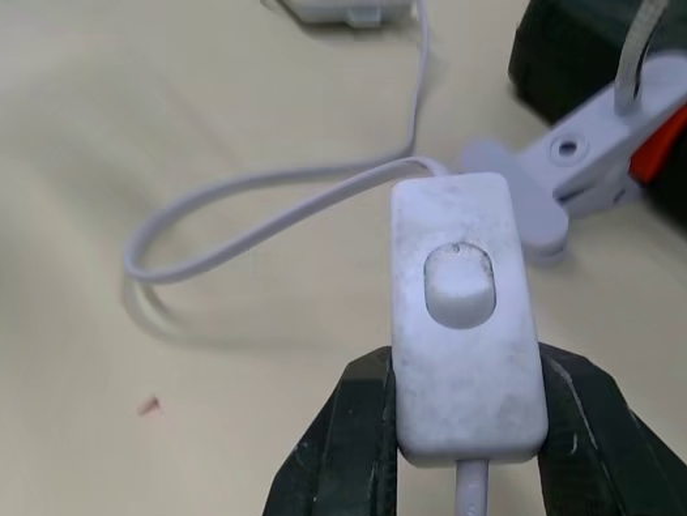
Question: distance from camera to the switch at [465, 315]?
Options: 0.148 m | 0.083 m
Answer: 0.083 m

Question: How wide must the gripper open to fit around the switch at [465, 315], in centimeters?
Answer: 1.2 cm

